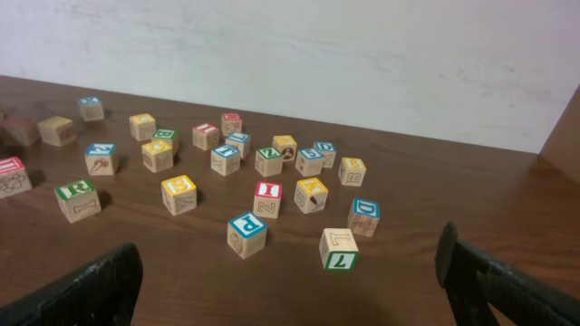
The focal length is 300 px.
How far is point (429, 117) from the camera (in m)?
0.612
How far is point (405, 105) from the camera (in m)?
0.600
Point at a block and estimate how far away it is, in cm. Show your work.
Pixel: (246, 226)
Endpoints: (229, 245), (263, 222)
Apparent size = √((263 - 229)² + (245 - 222)²) = 41 px
Actual size ≈ 4.2 cm
Depth = focal length × actual size / apparent size = 300 × 4.2 / 41 = 30.7 cm
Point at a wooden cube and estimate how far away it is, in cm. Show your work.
Pixel: (77, 197)
Endpoints: (72, 182), (84, 217)
Apparent size = √((84 - 72)² + (217 - 182)²) = 37 px
Actual size ≈ 3.9 cm
Depth = focal length × actual size / apparent size = 300 × 3.9 / 37 = 31.6 cm
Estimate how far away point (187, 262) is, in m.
0.283
